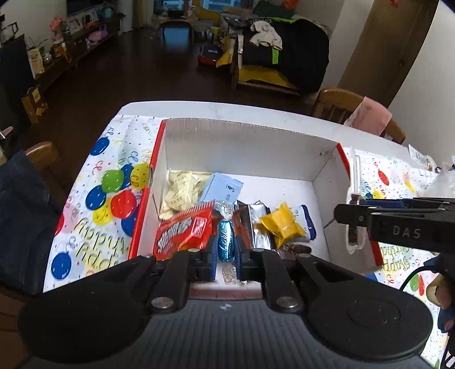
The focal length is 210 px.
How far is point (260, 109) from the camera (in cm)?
51.2
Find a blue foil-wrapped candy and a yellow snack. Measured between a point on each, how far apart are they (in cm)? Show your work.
Blue foil-wrapped candy: at (223, 227), depth ≈ 14.6 cm
Yellow snack: at (281, 223), depth ≈ 28.7 cm
Gap across the image ≈ 8.3 cm
Depth gap = 28.7 − 14.6 = 14.1 cm
Distance = √(gap across the image² + depth gap²) = √(8.3² + 14.1²) = 16.4 cm
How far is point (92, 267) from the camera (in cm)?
24.4
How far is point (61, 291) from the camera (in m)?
0.053
